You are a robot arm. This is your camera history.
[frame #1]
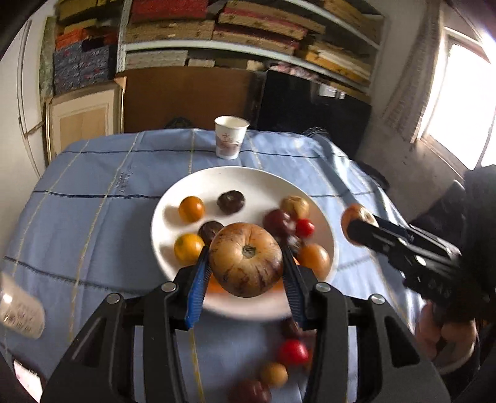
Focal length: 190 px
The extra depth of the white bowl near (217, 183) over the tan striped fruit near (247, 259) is 0.222 m.
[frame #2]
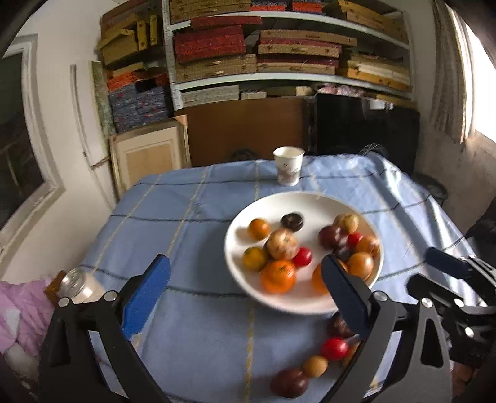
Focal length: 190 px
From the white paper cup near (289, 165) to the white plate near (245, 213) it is 0.177 m.
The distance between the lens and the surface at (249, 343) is 0.191 m.
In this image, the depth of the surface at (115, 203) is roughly 1.325 m.
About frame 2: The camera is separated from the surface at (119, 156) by 1.191 m.
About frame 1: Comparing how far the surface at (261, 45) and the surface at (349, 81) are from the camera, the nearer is the surface at (261, 45).
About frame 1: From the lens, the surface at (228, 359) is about 0.150 m away.
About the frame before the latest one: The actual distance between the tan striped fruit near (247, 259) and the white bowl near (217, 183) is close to 0.236 m.
